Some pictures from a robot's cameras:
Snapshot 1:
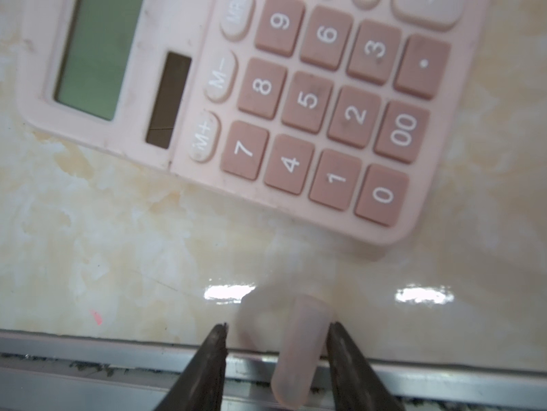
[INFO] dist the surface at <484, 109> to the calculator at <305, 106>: 6.9 centimeters
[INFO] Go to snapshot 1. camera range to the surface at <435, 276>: 8.8 centimeters
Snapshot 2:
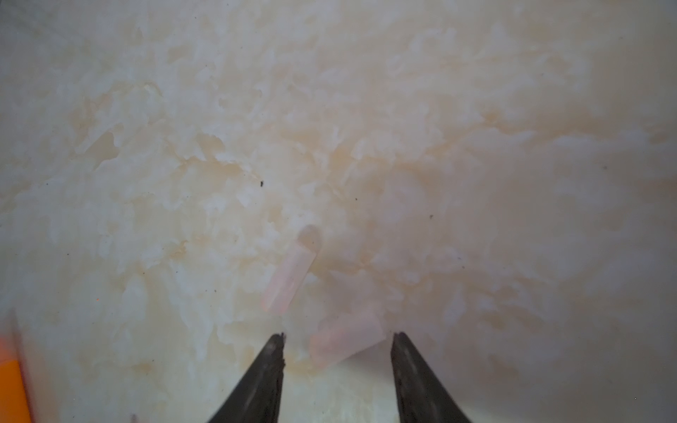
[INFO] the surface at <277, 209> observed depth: 14.7 centimeters
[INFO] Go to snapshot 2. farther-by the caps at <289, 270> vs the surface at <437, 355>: 2.7 centimeters
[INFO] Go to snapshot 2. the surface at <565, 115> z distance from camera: 11.3 centimeters
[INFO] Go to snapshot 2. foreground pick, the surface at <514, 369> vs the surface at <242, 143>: the surface at <514, 369>
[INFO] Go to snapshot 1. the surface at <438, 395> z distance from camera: 8.7 centimeters
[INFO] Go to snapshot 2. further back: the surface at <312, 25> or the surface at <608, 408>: the surface at <312, 25>
